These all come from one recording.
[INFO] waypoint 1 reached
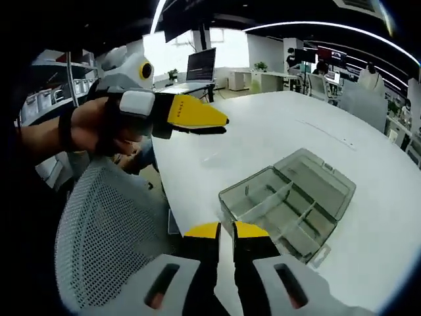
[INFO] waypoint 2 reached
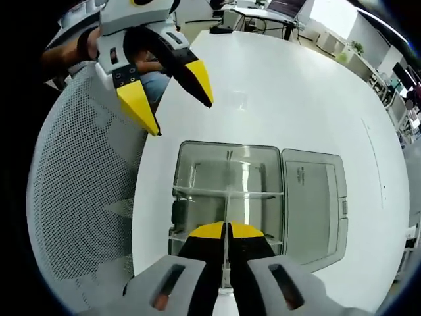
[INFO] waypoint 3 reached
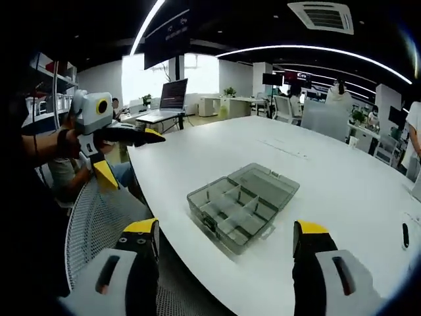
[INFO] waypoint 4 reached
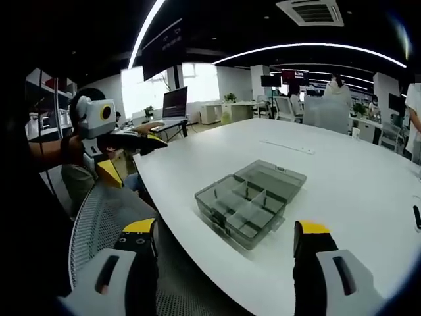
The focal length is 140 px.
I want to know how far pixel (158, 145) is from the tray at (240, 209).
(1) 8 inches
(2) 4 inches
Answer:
(1) 8 inches
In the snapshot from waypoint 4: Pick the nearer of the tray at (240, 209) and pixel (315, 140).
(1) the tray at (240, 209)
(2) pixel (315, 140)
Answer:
(1) the tray at (240, 209)
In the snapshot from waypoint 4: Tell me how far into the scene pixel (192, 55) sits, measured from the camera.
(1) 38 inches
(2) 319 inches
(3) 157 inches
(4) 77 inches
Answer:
(3) 157 inches
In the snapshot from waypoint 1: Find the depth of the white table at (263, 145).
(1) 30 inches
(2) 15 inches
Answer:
(2) 15 inches
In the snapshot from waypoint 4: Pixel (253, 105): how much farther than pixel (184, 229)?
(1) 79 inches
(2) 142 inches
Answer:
(2) 142 inches
